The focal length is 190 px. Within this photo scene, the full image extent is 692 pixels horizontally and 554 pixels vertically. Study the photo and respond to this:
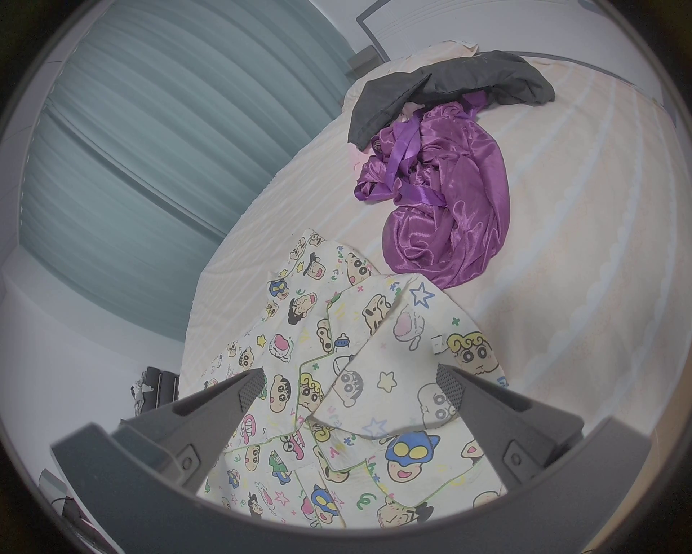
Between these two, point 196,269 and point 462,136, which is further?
point 196,269

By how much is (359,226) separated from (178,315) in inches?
90.99

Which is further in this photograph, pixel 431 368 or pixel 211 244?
pixel 211 244

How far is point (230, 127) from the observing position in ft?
2.966

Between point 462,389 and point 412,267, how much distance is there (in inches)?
5.31

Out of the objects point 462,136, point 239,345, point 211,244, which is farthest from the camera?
point 211,244

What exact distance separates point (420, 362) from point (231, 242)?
103.2cm

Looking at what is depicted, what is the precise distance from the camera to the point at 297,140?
1130 mm

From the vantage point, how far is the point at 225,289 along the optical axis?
0.606 meters

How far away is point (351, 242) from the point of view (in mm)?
296

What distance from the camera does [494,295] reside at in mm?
146

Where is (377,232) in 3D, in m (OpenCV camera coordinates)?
(0.047, -0.066, 0.271)

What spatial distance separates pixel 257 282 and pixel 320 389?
34.0cm

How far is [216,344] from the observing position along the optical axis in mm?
470

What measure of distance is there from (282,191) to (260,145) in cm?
74.3

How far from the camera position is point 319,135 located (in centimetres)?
85.5

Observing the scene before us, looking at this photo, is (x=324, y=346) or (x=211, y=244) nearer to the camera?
(x=324, y=346)

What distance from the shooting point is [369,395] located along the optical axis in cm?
17.6

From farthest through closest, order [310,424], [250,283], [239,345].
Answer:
[250,283] → [239,345] → [310,424]

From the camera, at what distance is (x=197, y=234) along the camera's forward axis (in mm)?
1238

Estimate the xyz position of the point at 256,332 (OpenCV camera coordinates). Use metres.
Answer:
(-0.175, 0.107, 0.334)

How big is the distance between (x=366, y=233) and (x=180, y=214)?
1580mm

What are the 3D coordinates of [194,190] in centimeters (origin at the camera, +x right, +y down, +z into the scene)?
(-110.4, -63.1, 104.4)
